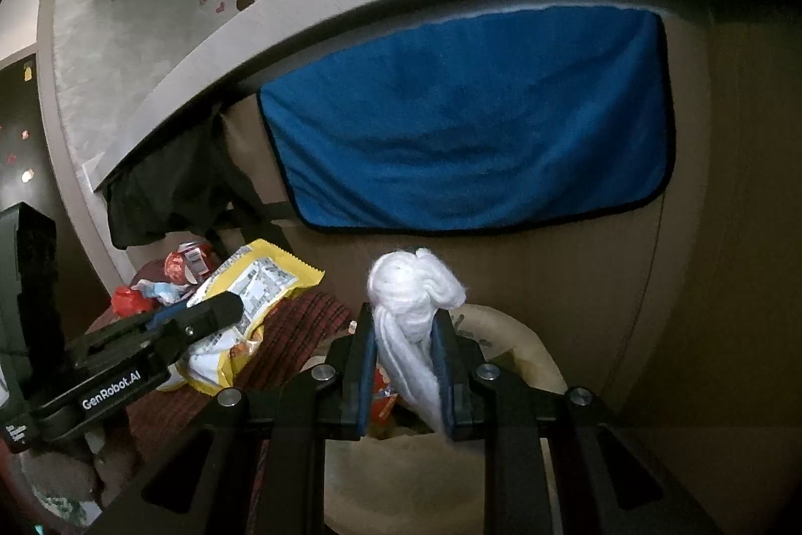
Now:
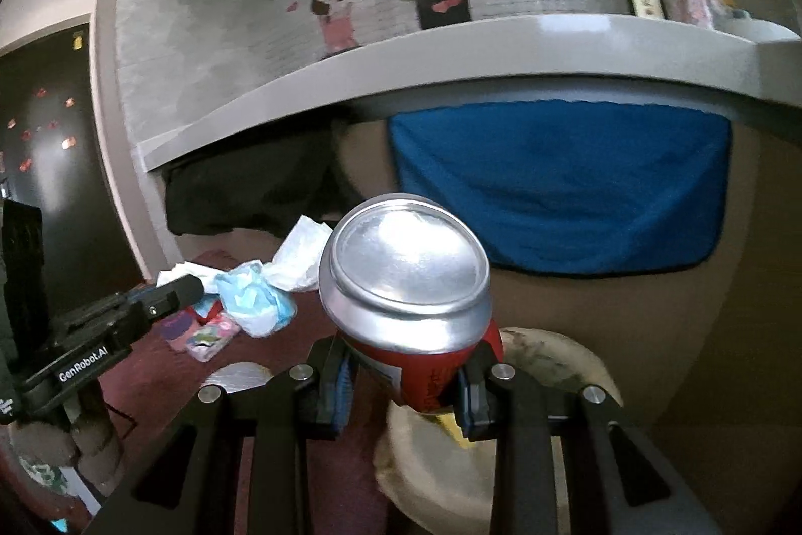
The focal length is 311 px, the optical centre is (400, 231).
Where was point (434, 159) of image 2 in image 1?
[303, 121]
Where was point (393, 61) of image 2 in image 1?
[251, 30]
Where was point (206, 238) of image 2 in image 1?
[146, 247]
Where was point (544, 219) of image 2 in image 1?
[429, 166]
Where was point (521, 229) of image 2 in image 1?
[405, 183]
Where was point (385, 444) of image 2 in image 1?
hidden
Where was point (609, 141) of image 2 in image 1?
[492, 57]
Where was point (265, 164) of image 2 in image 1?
[172, 162]
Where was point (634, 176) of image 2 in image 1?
[533, 94]
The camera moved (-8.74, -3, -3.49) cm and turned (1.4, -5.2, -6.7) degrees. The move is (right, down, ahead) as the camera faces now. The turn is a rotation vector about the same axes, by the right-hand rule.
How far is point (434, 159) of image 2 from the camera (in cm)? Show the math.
Match in image 1: (303, 121)
Lens distortion: too large to triangulate
Depth ≈ 30.8 cm
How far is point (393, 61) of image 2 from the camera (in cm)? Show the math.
Match in image 1: (251, 30)
Lens distortion: too large to triangulate
Depth ≈ 26.5 cm
